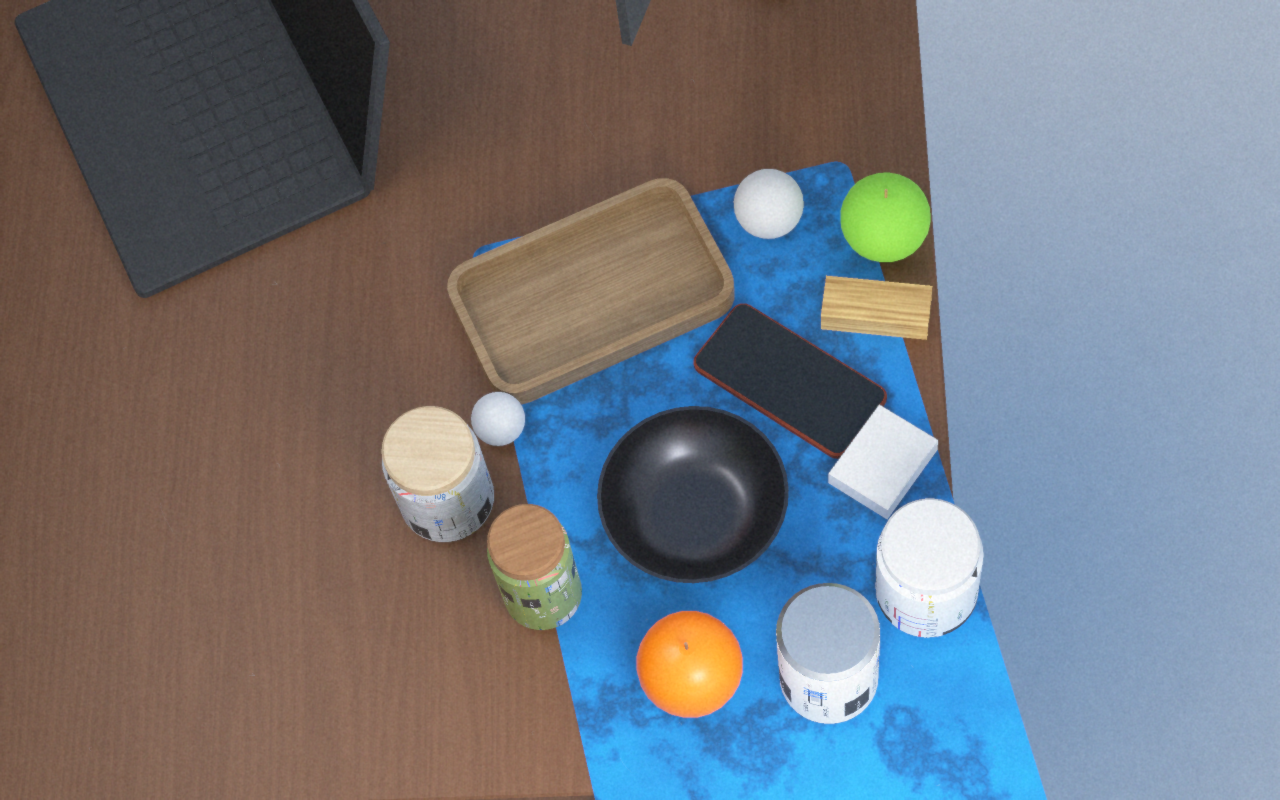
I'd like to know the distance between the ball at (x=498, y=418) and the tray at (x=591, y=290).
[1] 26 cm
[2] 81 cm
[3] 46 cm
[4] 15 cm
4

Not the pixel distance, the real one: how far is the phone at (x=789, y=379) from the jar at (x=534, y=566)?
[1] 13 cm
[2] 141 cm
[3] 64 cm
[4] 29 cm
4

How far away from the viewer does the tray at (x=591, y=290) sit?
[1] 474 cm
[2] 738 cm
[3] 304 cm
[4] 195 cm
4

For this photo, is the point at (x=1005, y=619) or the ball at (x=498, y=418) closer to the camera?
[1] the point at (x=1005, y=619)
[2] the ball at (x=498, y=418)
2

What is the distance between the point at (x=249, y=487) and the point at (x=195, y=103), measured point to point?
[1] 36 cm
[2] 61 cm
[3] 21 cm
1

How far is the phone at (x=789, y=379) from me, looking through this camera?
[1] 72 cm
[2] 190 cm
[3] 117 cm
2

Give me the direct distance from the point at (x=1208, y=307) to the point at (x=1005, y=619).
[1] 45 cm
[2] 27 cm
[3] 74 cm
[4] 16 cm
1

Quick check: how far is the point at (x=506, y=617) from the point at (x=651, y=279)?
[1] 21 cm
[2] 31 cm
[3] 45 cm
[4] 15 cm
2

